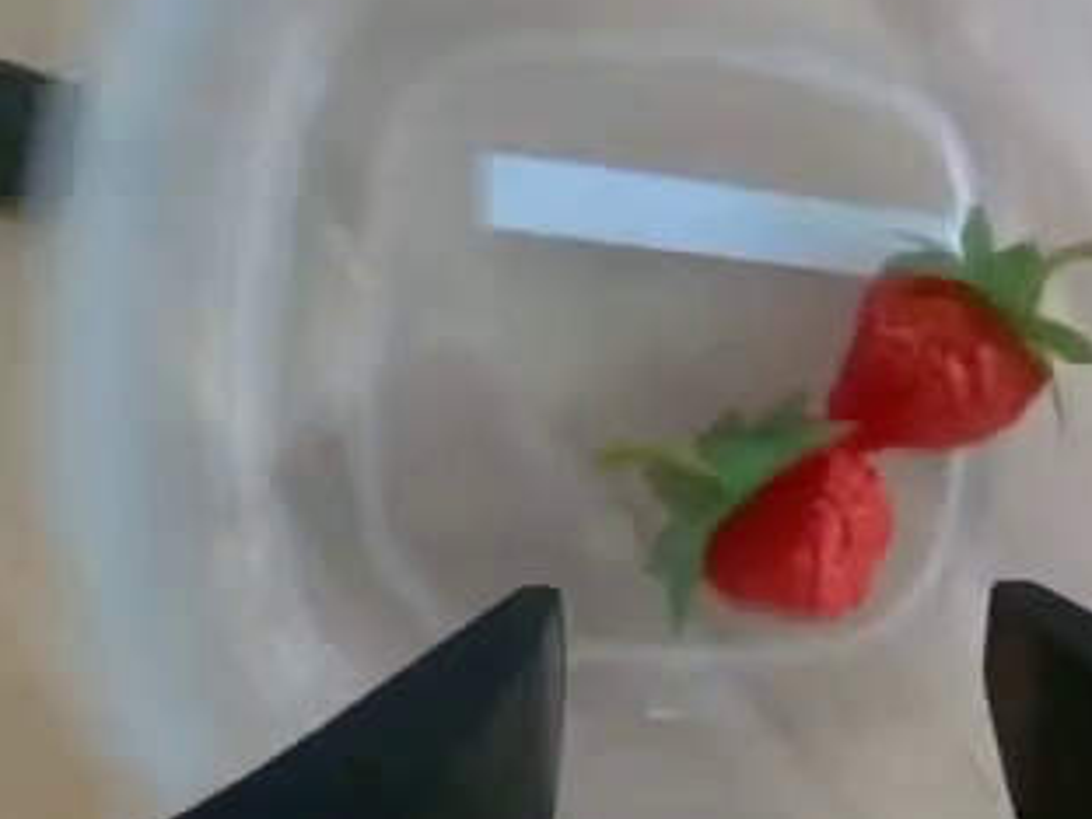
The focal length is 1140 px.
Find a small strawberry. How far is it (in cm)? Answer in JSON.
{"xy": [775, 491], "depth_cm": 18.2}
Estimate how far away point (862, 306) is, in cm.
18.9
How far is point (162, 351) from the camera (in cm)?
18.7
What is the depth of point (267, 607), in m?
0.19
